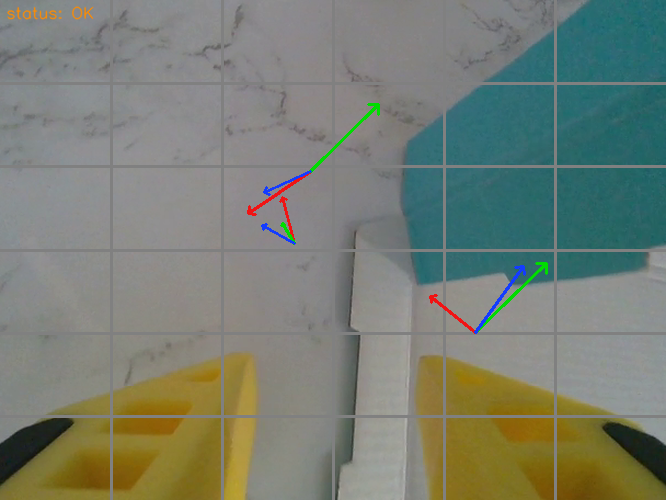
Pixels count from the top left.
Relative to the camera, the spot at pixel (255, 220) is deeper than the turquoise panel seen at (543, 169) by 4.1 centimetres.
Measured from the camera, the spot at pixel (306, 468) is 12.7 centimetres away.
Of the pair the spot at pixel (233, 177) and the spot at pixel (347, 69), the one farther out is the spot at pixel (347, 69).
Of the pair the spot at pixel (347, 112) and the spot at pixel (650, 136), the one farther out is the spot at pixel (347, 112).
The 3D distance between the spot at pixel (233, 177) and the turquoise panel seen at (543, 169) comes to 9.1 centimetres.
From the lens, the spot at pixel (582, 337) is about 17.8 centimetres away.
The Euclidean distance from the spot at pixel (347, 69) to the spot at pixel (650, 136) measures 11.4 centimetres.
